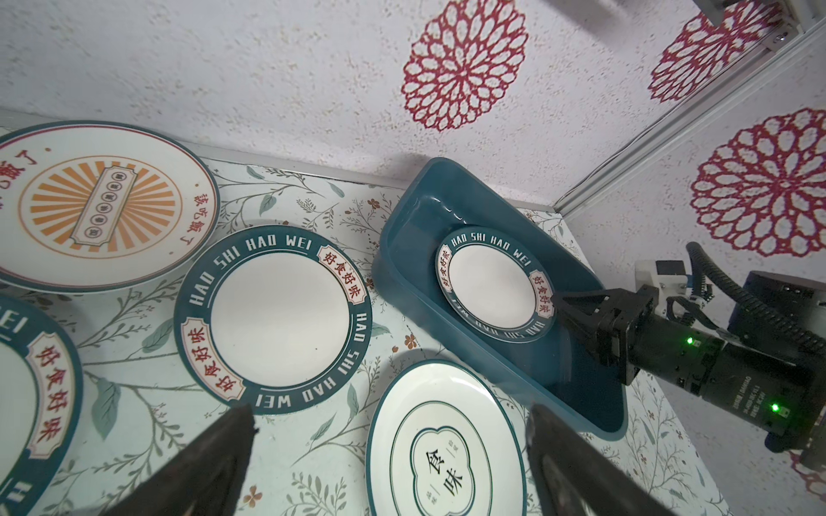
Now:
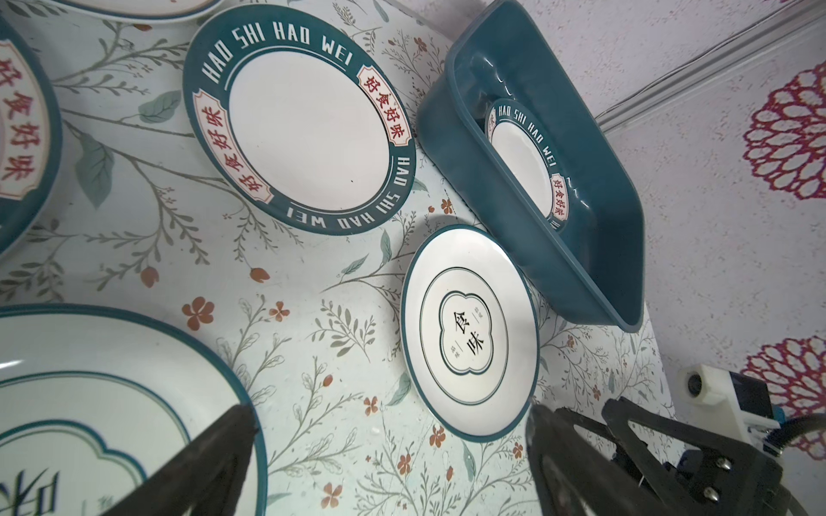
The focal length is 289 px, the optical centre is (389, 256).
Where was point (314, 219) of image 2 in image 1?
[280, 400]
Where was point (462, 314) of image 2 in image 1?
[435, 452]
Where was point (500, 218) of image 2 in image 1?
[460, 345]
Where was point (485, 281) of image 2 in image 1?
[457, 409]
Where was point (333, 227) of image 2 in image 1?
[297, 403]
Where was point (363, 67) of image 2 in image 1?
[321, 248]
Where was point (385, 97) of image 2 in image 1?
[341, 265]
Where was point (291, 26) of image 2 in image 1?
[260, 238]
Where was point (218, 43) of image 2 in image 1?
[203, 274]
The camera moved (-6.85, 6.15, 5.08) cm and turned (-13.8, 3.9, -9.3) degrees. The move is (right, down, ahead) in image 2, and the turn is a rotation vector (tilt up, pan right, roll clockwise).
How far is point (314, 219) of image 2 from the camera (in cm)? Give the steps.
Same point in image 1: (280, 400)
Lens distortion: small, but non-square pixels can throw off triangulation
Estimated depth ~ 20.6 cm
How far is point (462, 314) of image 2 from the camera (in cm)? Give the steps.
Same point in image 1: (435, 452)
Lens distortion: small, but non-square pixels can throw off triangulation
Estimated depth ~ 28.1 cm
